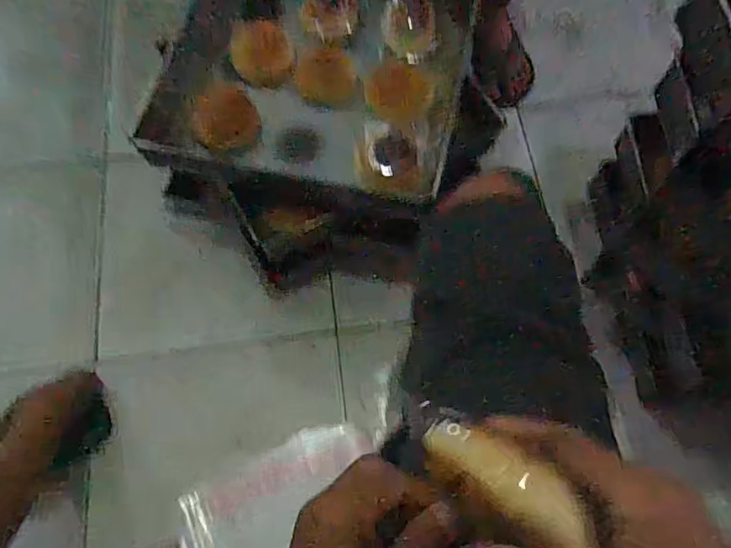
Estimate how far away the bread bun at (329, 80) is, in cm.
85.0
